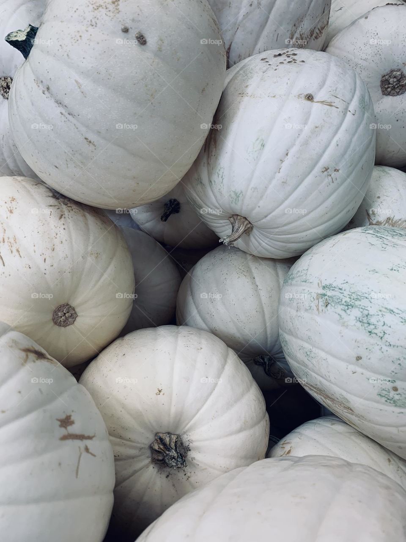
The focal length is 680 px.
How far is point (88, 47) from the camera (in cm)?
74.4
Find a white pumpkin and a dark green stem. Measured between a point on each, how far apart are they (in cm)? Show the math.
White pumpkin: pixel (284, 153), depth ~ 83.2 cm
Dark green stem: pixel (23, 40), depth ~ 77.6 cm
Difference in the image plane ~ 33.0 cm
Depth difference = 83.2 - 77.6 = 5.6 cm
Total distance = sqrt(difference in the image plane**2 + depth difference**2) = sqrt(33.0**2 + 5.6**2) = 33.5 cm
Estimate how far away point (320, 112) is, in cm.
83.1
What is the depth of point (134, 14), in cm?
75.0
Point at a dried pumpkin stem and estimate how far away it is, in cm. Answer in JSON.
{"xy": [169, 450], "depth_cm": 80.5}
